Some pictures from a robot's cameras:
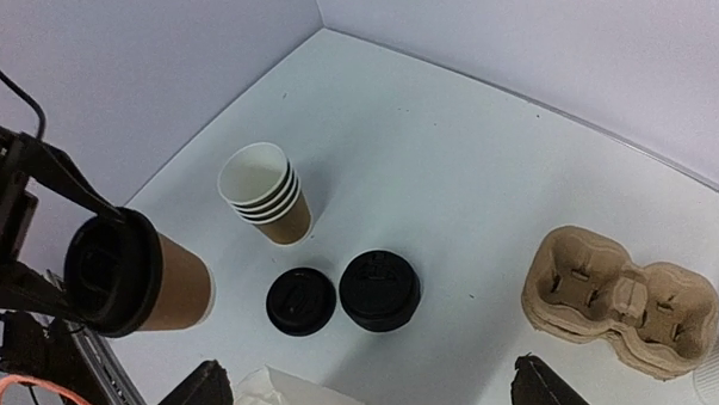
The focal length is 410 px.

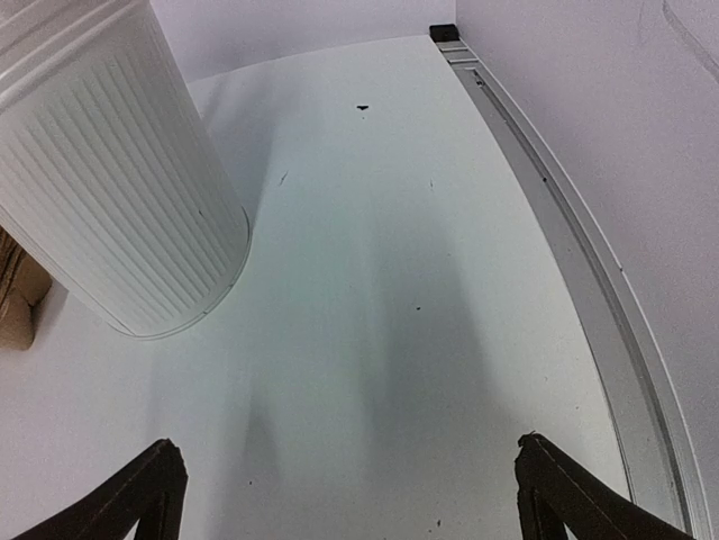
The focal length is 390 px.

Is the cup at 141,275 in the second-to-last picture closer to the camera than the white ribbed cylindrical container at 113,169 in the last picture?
No
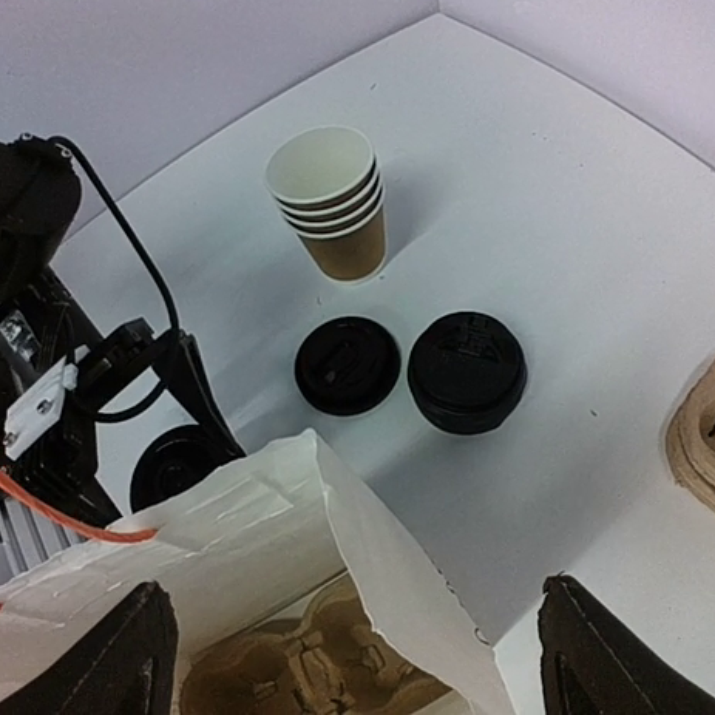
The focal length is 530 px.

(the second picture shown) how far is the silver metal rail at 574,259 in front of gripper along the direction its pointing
4.4 in
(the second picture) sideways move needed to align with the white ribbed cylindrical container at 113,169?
3.2 in to the left
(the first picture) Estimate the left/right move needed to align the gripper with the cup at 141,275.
5.5 in to the left
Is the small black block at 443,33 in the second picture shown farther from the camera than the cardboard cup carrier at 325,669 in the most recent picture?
Yes
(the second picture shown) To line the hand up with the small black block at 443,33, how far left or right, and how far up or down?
4.2 in to the right, then 6.3 in up
